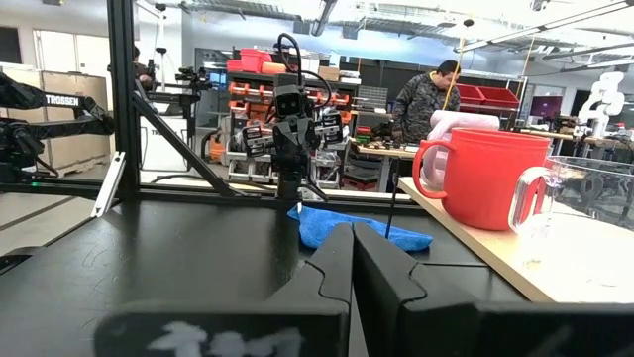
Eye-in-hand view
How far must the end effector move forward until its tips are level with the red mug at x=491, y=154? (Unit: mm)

Still 185 millimetres.

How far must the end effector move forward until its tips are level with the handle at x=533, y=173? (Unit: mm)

Still 104 millimetres.

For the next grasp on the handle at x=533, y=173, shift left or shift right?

My answer: right.

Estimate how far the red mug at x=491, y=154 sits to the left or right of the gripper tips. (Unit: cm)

14.8 centimetres to the right.

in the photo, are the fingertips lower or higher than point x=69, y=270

In the photo, the fingertips appear higher than point x=69, y=270.

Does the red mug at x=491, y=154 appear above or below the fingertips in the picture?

In the picture, the red mug at x=491, y=154 is above the fingertips.

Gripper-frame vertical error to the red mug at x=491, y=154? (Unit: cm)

It's 2.6 centimetres down.

